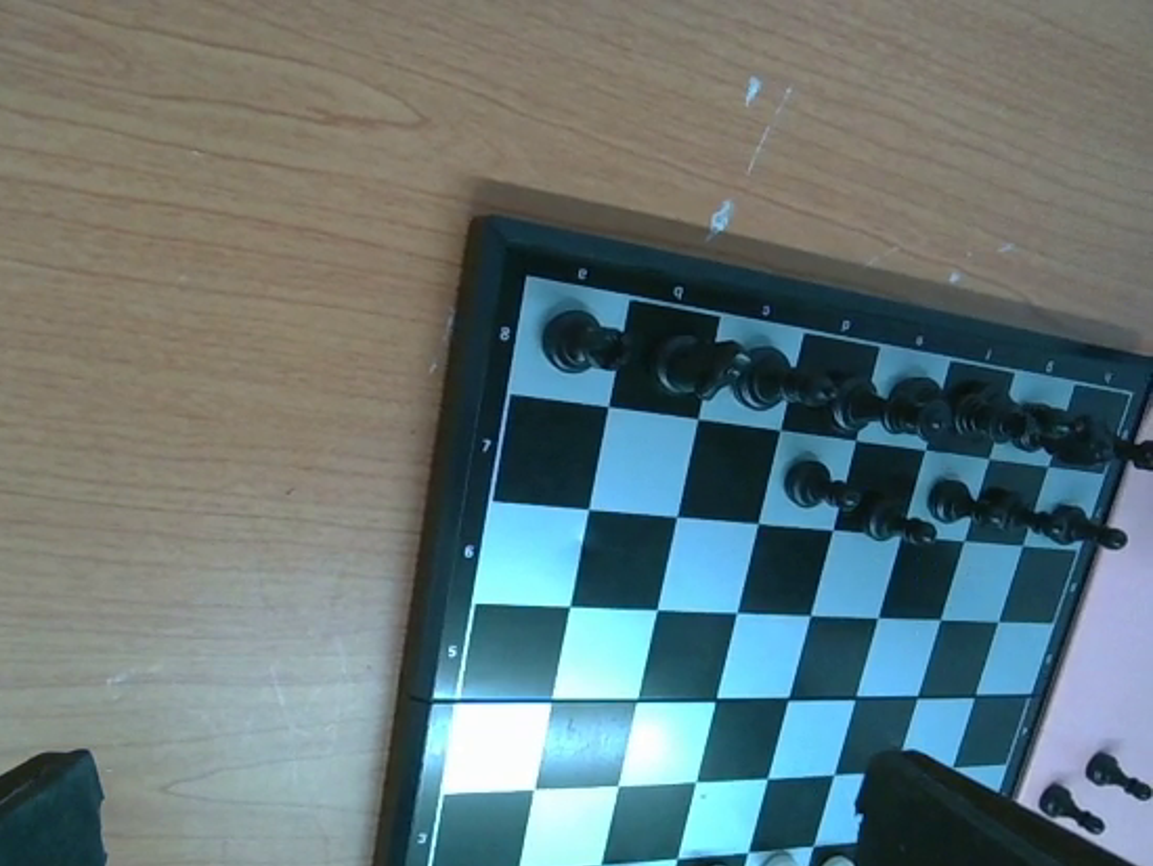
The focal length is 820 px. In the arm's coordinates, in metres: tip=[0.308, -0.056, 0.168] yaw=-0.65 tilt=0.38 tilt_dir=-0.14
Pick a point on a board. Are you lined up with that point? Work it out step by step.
Board: pixel (665, 659)
Spot straight below the gripper: (302, 498)
Offset right in the picture ≈ 0.114 m
Offset up in the picture ≈ -0.060 m
Picture right, in the arm's axes = (cos(yaw), sin(yaw)) = (cos(-0.65), sin(-0.65)) = (0.796, -0.605)
Picture up, in the arm's axes = (-sin(yaw), cos(yaw)) = (0.605, 0.796)
Move = offset right × picture right + offset up × picture up = 0.114 × (0.796, -0.605) + (-0.060) × (0.605, 0.796) = (0.054, -0.117) m
Goal = tip + move = (0.308, -0.056) + (0.054, -0.117) = (0.362, -0.173) m
Length of the move = √(0.054² + (-0.117)²) = 0.129 m
Lined up (within 0.02 m)? 0.129 ≥ 0.02, so no
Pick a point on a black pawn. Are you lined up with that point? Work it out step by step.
Black pawn: pixel (1103, 770)
Spot straight below the gripper: (302, 498)
Offset right in the picture ≈ 0.363 m
Offset up in the picture ≈ -0.159 m
Picture right, in the arm's axes = (cos(yaw), sin(yaw)) = (cos(-0.65), sin(-0.65)) = (0.796, -0.605)
Picture up, in the arm's axes = (-sin(yaw), cos(yaw)) = (0.605, 0.796)
Move = offset right × picture right + offset up × picture up = 0.363 × (0.796, -0.605) + (-0.159) × (0.605, 0.796) = (0.193, -0.346) m
Goal = tip + move = (0.308, -0.056) + (0.193, -0.346) = (0.501, -0.402) m
Length of the move = √(0.193² + (-0.346)²) = 0.396 m
Lined up (within 0.02 m)? 0.396 ≥ 0.02, so no
